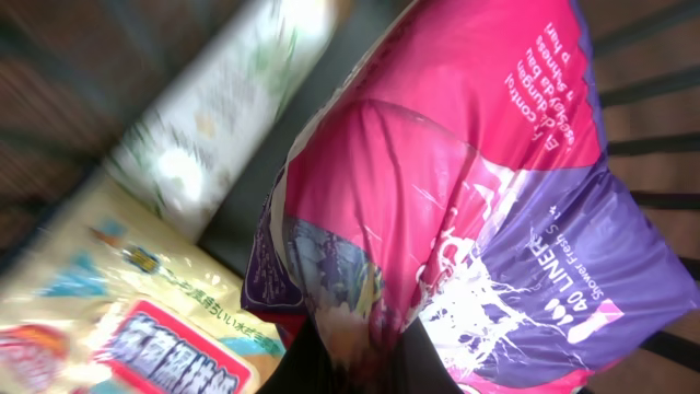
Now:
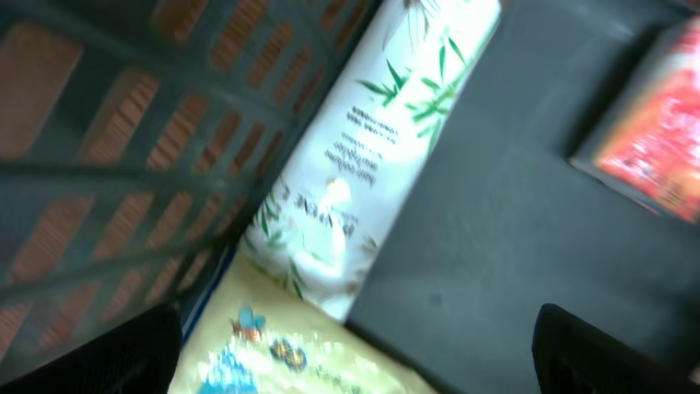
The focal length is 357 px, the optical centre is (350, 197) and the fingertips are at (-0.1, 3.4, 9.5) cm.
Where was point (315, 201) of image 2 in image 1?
[185, 136]
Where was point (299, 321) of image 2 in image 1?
[156, 235]
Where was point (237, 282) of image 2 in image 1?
[103, 199]
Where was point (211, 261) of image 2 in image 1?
[71, 172]
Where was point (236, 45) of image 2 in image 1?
out of view
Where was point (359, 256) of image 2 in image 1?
[215, 187]
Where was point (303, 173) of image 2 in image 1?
[175, 108]
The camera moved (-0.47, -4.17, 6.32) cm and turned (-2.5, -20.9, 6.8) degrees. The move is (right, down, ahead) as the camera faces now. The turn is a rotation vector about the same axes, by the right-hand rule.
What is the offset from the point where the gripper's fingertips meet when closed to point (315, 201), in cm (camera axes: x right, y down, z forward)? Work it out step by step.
Same point in image 1: (185, 136)
Lens distortion: small
Corrected for the turn = (185, 136) rotated by (2.5, 20.9, -6.8) degrees = (319, 137)
Shift in y = 137 - 201 = -64 px
Pixels from centre = 137 - 197 = -60 px
Depth = (focal length · move down - pixels from centre · move ahead) / shift = (357 · (-4.17) - (-60) · 6.32) / (-64) = (-1488.69 - (-379.2)) / (-64) = -1109.49 / (-64) = 17.3 cm
Right of the camera = (x - centre x) · depth / focal length = (315 - 350) · 17.3 / 357 = -1.7 cm
Down from the camera = (y - centre y) · depth / focal length = (201 - 197) · 17.3 / 357 = 0.2 cm
From the fingertips = (right, down, depth) - fingertips = (-1.7, 0.2, 17.3) - (-0.1, 3.4, 9.5) = (-1.6, -3.2, 7.8) cm
If I closed now, would that point be between the fingertips? no
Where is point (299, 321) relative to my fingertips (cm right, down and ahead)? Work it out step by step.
Same point in image 1: (156, 235)
Lens distortion: small
Corrected for the turn = (156, 235) rotated by (2.5, 20.9, -6.8) degrees = (307, 229)
Shift in y = 229 - 321 = -92 px
Pixels from centre = 229 - 197 = 32 px
Depth = (focal length · move down - pixels from centre · move ahead) / shift = (357 · (-4.17) - 32 · 6.32) / (-92) = (-1488.69 - 202.24) / (-92) = -1690.93 / (-92) = 18.4 cm
Right of the camera = (x - centre x) · depth / focal length = (299 - 350) · 18.4 / 357 = -2.6 cm
Down from the camera = (y - centre y) · depth / focal length = (321 - 197) · 18.4 / 357 = 6.4 cm
From the fingertips = (right, down, depth) - fingertips = (-2.6, 6.4, 18.4) - (-0.1, 3.4, 9.5) = (-2.5, 3.0, 8.9) cm
If I closed now, would that point be between the fingertips? no
